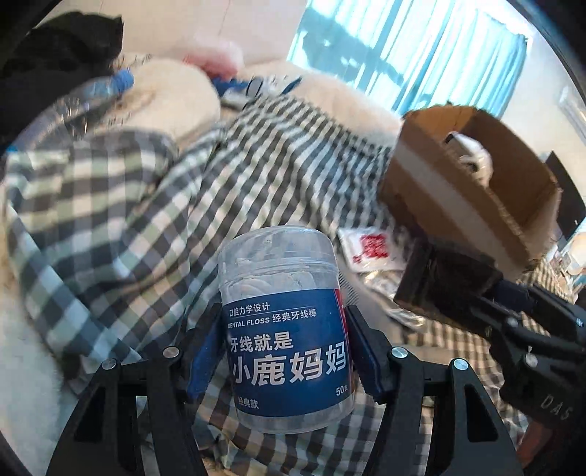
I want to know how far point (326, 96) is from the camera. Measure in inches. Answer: Point (326, 96) sits about 16.3 inches away.
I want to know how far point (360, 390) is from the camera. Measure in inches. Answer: Point (360, 390) sits about 5.7 inches away.
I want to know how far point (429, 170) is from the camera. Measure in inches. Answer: Point (429, 170) sits about 8.0 inches away.
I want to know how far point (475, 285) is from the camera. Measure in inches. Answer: Point (475, 285) sits about 3.3 inches away.
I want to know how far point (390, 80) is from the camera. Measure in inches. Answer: Point (390, 80) sits about 52.0 inches away.
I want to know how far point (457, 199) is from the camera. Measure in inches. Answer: Point (457, 199) sits about 7.0 inches away.
